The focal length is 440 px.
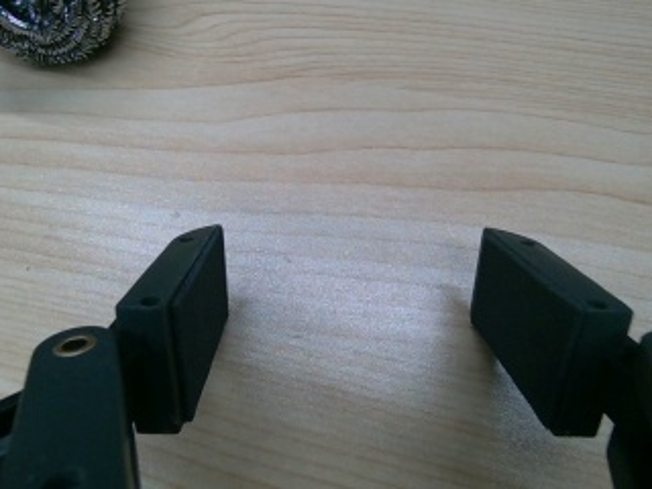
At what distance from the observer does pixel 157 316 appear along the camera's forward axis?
2.49 inches

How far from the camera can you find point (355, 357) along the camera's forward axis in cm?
10.1

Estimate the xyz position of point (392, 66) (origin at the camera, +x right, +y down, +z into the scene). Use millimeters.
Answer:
(22, -60, 149)

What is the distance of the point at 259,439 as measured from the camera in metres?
0.092

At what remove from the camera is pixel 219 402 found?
0.313 feet

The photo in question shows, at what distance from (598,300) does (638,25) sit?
0.150 meters

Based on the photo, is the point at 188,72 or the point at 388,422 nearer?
the point at 388,422

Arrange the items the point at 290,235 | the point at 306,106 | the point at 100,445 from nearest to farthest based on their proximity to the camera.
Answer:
1. the point at 100,445
2. the point at 290,235
3. the point at 306,106

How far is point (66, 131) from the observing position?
13.1cm

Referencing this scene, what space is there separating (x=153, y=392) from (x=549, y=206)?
0.360 feet

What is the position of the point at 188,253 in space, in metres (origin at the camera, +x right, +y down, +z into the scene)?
(-0.025, 0.002, 0.080)

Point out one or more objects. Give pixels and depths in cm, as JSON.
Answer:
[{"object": "scrubber", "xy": [37, 25], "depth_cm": 12.2}]

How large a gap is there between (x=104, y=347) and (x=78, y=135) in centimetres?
9.6

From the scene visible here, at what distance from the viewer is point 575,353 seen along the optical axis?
67mm

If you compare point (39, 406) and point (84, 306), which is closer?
point (39, 406)

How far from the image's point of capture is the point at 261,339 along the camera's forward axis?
102mm

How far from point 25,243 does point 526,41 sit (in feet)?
0.563

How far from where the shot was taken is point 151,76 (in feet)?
0.471
